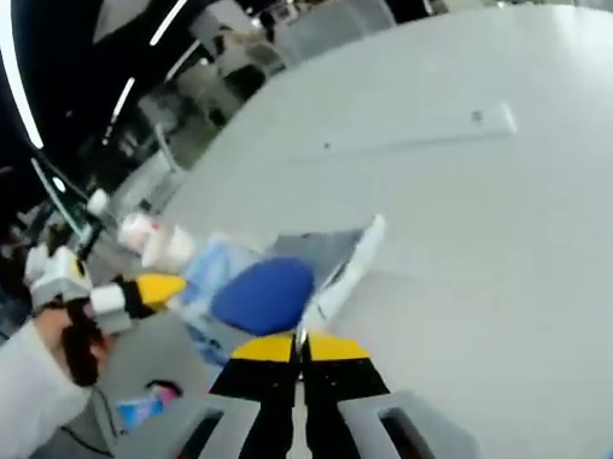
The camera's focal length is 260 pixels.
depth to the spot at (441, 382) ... 4.6 inches
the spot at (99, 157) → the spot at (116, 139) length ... 18.2 inches
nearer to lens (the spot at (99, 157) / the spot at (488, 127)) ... the spot at (488, 127)
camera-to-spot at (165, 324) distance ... 11.8 inches
